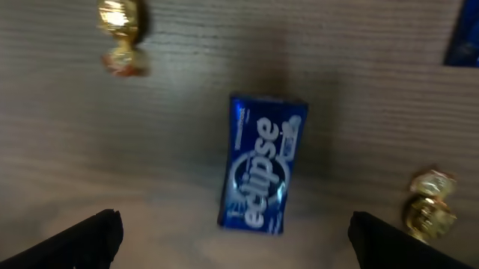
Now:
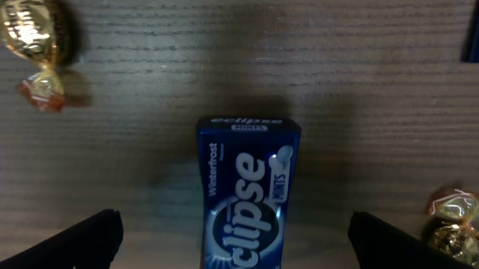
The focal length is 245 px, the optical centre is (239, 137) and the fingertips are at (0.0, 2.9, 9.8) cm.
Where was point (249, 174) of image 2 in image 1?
[266, 135]
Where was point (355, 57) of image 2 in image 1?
[356, 55]
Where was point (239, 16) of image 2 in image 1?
[270, 17]
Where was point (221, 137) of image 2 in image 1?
[249, 104]
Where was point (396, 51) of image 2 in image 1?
[389, 53]
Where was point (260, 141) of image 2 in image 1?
[277, 110]
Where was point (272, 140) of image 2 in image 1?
[285, 110]
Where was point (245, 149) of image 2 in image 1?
[265, 114]
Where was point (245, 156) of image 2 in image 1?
[264, 120]
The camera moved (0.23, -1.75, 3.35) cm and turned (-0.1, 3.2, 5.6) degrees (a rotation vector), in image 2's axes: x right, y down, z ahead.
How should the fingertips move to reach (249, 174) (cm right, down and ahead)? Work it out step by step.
Match in image 1: (266, 135)
Lens distortion: small
With the camera's turn undone = (266, 135) rotated by (0.1, -3.2, -5.6) degrees = (252, 133)
Disparity in y = 133 - 174 = -41 px
Pixels from centre = 133 - 137 = -4 px
Depth = (focal length * move down - pixels from centre * move ahead) / disparity = (245 * (-1.75) - (-4) * 3.35) / (-41) = (-428.75 - (-13.4)) / (-41) = -415.35 / (-41) = 10.1 cm
Right of the camera = (x - centre x) * depth / focal length = (249 - 239) * 10.1 / 245 = 0.4 cm
Down from the camera = (y - centre y) * depth / focal length = (174 - 137) * 10.1 / 245 = 1.5 cm
Offset = (right, down, depth) - fingertips = (0.4, 1.5, 10.1) - (0.0, 2.9, 9.8) = (0.4, -1.4, 0.3) cm
Between the fingers? maybe
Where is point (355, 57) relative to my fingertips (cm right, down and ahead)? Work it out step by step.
Match in image 1: (356, 55)
Lens distortion: small
With the camera's turn undone = (356, 55) rotated by (0.1, -3.2, -5.6) degrees = (331, 46)
Disparity in x = 331 - 355 = -24 px
Pixels from centre = 331 - 239 = 92 px
Depth = (focal length * move right - pixels from centre * move ahead) / disparity = (245 * 0.23 - 92 * 3.35) / (-24) = (56.35 - 308.2) / (-24) = -251.85 / (-24) = 10.5 cm
Right of the camera = (x - centre x) * depth / focal length = (355 - 239) * 10.5 / 245 = 5.0 cm
Down from the camera = (y - centre y) * depth / focal length = (57 - 137) * 10.5 / 245 = -3.4 cm
Offset = (right, down, depth) - fingertips = (5.0, -3.4, 10.5) - (0.0, 2.9, 9.8) = (5.0, -6.3, 0.7) cm
Between the fingers? no
